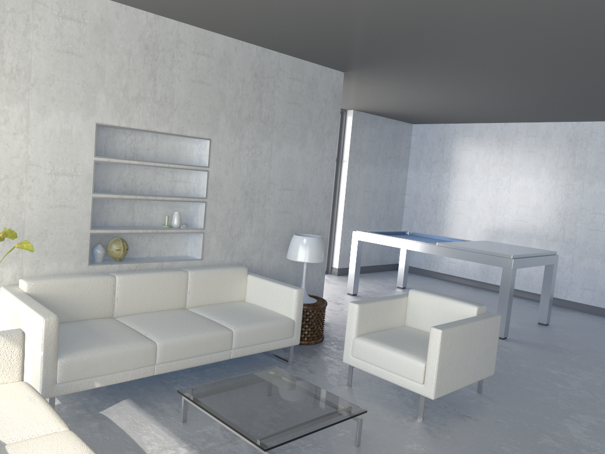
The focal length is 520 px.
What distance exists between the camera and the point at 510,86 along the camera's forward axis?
514cm

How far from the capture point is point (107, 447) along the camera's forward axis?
2.63 m

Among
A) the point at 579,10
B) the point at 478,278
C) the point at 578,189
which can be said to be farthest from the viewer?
the point at 478,278

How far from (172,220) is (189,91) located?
1016 millimetres

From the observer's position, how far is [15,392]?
7.55 ft

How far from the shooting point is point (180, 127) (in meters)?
4.02

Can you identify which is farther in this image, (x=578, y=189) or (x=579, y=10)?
(x=578, y=189)

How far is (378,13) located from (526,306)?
5056 millimetres

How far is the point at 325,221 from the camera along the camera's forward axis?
5.27 meters

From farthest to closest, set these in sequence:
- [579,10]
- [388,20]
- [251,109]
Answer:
[251,109], [388,20], [579,10]

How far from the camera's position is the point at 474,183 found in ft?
26.4

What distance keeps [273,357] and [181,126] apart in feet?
6.35

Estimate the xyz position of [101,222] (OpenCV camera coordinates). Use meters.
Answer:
(-1.50, -0.03, 3.91)

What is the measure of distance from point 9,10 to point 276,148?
227 cm

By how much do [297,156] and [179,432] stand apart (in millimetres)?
2783

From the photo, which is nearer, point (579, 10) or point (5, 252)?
point (579, 10)

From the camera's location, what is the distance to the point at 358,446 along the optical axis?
2.86 meters

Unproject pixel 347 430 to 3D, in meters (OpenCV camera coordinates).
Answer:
(0.26, 1.18, 3.03)

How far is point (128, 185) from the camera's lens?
4011mm

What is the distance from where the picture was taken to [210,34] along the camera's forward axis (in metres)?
4.09

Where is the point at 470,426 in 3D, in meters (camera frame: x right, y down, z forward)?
(1.04, 1.23, 3.23)

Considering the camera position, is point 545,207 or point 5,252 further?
point 545,207

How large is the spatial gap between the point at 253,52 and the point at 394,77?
1554 mm
